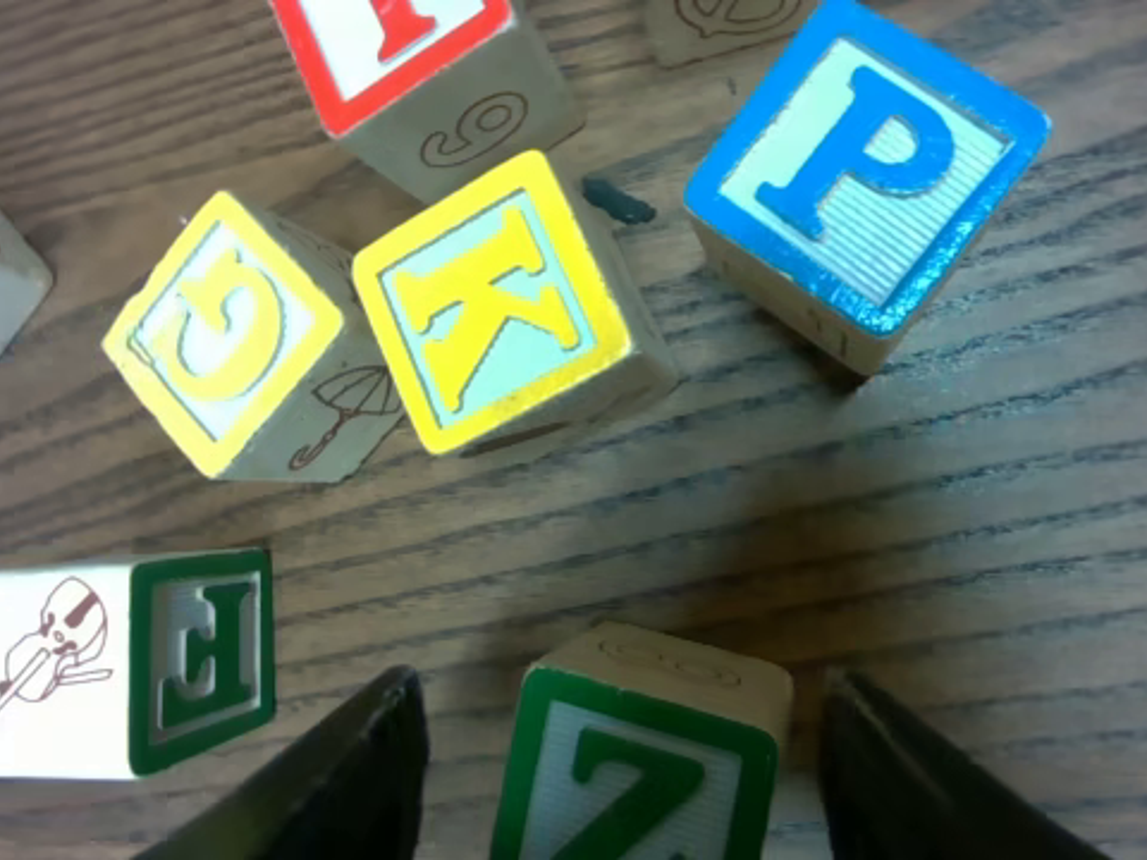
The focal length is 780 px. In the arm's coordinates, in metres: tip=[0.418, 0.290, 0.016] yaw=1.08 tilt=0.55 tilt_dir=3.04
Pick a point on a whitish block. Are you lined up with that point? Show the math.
Whitish block: at (113, 648)
Going straight down, the gripper lands at: (617, 711)
Gap right in the image ≈ -0.071 m
Gap up in the image ≈ 0.005 m
Image right, in the arm's axes = (cos(yaw), sin(yaw)) = (cos(1.08), sin(1.08)) = (0.471, 0.882)
Image up, in the arm's axes = (-sin(yaw), cos(yaw)) = (-0.882, 0.471)
Move = gap right × image right + gap up × image up = -0.071 × (0.471, 0.882) + 0.005 × (-0.882, 0.471) = (-0.038, -0.060) m
New position = tip + move = (0.418, 0.290) + (-0.038, -0.060) = (0.380, 0.230) m
Distance to move = √((-0.038)² + (-0.060)²) = 0.071 m
Lined up (within 0.02 m)? 0.071 ≥ 0.02, so no
